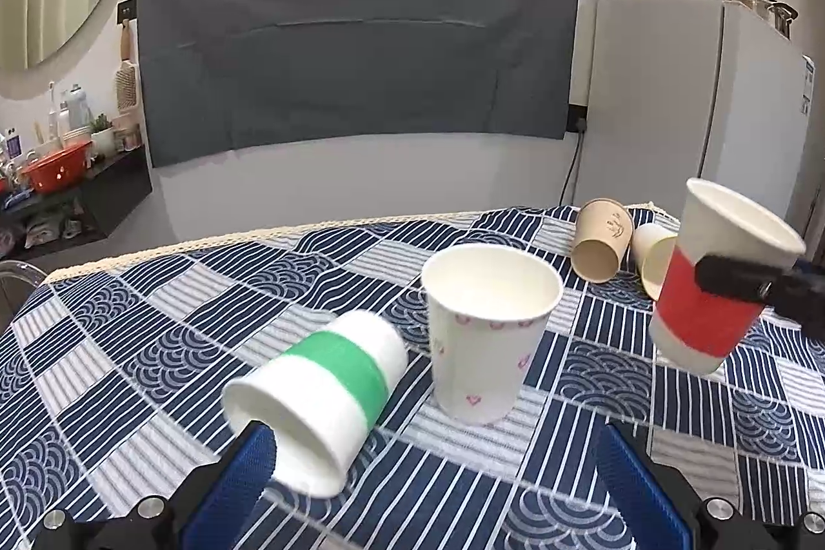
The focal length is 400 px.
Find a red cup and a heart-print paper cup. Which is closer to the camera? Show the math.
Red cup: pixel (694, 325), depth ≈ 17.1 cm
Heart-print paper cup: pixel (493, 299), depth ≈ 23.3 cm
Comparison: 17.1 < 23.3
Closer: red cup
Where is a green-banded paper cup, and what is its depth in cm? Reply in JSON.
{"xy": [322, 395], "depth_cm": 16.6}
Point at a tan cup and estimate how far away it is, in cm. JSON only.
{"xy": [604, 224], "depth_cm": 37.3}
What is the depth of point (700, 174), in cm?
69.5
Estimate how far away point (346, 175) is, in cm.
97.1
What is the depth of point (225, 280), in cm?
35.5
